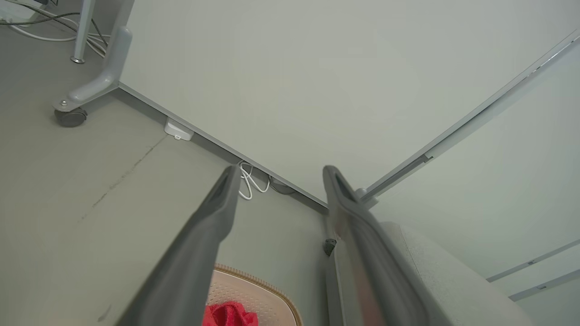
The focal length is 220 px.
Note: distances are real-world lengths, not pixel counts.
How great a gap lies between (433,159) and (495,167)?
24.5 cm

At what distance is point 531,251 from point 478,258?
270 mm

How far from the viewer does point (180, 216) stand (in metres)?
0.585

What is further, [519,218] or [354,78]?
[519,218]

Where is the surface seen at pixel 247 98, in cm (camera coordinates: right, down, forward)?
(-13.3, -18.3, 68.1)

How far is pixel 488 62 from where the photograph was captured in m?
0.605

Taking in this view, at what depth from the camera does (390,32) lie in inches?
22.47

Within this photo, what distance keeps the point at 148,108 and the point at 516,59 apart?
1160 mm

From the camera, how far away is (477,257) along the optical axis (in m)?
1.136

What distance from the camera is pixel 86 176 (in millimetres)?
496

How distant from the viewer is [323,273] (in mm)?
782

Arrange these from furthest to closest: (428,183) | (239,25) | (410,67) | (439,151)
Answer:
(428,183) > (439,151) > (410,67) > (239,25)

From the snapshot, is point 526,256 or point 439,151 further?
point 526,256

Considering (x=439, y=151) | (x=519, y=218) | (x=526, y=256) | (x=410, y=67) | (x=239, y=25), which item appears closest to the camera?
(x=239, y=25)

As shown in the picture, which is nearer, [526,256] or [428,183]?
[428,183]

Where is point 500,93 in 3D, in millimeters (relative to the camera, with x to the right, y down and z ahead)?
(650, -198, 658)

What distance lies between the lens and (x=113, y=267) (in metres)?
0.424

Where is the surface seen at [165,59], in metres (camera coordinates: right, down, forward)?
(-0.354, -0.280, 0.617)

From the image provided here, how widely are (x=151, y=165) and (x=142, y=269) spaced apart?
0.290 metres

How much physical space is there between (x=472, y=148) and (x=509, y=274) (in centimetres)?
98.5

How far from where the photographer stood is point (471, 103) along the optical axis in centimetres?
67.9

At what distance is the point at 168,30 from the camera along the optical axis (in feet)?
1.884

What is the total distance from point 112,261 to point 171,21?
1.912 feet
